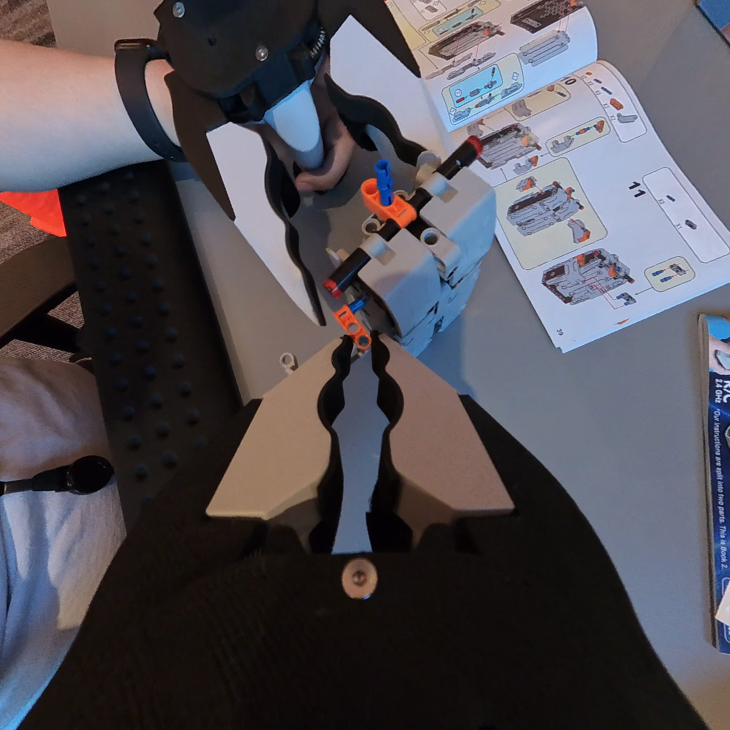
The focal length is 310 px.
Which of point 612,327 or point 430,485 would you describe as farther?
point 612,327

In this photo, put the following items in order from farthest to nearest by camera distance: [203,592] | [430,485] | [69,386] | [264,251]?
1. [69,386]
2. [264,251]
3. [430,485]
4. [203,592]

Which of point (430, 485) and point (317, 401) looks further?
point (317, 401)

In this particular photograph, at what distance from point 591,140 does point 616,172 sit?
0.095ft

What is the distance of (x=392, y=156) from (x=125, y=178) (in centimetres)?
22.5

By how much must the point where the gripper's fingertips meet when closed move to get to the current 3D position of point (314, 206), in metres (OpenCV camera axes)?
(-0.039, -0.115, 0.094)

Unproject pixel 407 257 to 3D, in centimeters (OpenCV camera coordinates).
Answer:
(1.5, -3.8, 10.9)

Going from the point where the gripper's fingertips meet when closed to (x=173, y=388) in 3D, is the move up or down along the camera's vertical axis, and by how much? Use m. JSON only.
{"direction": "down", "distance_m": 0.030}

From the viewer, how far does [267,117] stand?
159 mm

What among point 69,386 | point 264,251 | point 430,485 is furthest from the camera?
point 69,386

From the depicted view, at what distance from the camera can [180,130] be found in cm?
14.5

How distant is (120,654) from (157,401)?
0.691 ft

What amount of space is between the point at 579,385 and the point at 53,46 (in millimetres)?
2448

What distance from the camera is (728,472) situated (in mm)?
174

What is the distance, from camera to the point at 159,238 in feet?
0.79

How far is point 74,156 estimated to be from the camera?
228 millimetres

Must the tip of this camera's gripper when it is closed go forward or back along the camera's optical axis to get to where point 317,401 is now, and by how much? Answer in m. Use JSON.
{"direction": "back", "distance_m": 0.059}

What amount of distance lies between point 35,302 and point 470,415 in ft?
1.79

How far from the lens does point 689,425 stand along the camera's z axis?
18.3 centimetres

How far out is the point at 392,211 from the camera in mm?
112

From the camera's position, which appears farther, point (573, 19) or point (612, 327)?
point (573, 19)

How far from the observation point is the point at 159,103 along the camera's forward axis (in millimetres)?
205

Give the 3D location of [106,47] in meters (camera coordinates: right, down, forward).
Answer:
(-0.265, -0.325, 0.314)

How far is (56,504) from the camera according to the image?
0.24 m

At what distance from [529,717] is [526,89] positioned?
331 mm

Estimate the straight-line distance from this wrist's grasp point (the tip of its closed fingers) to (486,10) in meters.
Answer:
0.29

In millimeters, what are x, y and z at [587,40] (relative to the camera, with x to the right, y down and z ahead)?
(160, -234, 221)
